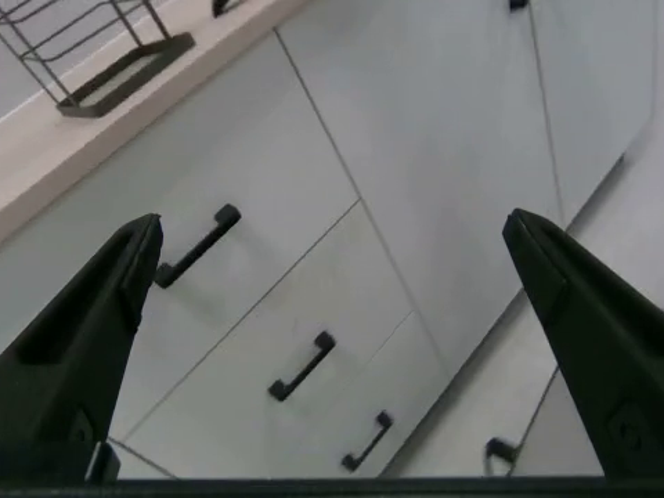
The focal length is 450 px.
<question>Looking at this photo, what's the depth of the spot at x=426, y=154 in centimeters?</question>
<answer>60.3</answer>
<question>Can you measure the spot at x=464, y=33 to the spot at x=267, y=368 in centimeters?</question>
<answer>49.4</answer>
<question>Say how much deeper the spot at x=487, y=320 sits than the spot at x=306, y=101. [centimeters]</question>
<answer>33.1</answer>
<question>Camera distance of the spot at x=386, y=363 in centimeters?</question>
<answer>65.9</answer>
